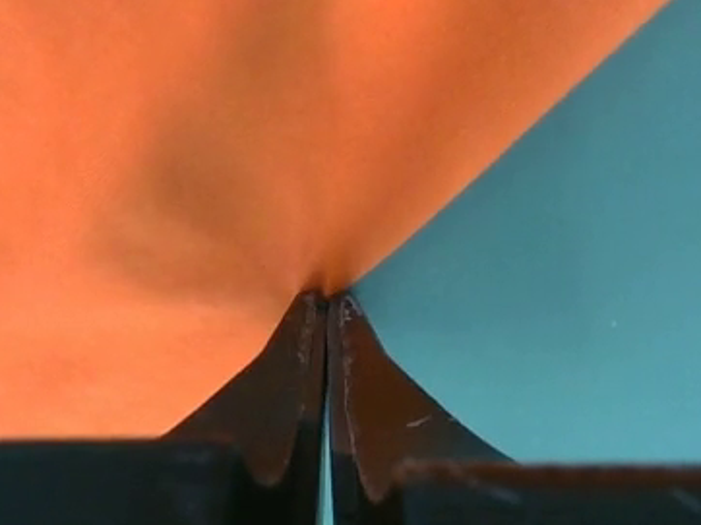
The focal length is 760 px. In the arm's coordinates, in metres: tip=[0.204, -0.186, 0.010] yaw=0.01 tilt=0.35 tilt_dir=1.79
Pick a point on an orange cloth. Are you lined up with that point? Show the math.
Orange cloth: at (101, 45)
Where the gripper would land: (328, 307)
Error right in the image ≈ -0.035 m
Error up in the image ≈ 0.053 m
Image right, in the arm's axes = (cos(yaw), sin(yaw)) = (cos(0.01), sin(0.01)) = (1.000, 0.010)
Image up, in the arm's axes = (-sin(yaw), cos(yaw)) = (-0.010, 1.000)
Move = error right × image right + error up × image up = -0.035 × (1.000, 0.010) + 0.053 × (-0.010, 1.000) = (-0.036, 0.053) m
Target = tip + move = (0.204, -0.186) + (-0.036, 0.053) = (0.168, -0.133) m
Distance to move = √((-0.036)² + 0.053²) = 0.064 m
Lined up (within 0.02 m)? 0.064 ≥ 0.02, so no
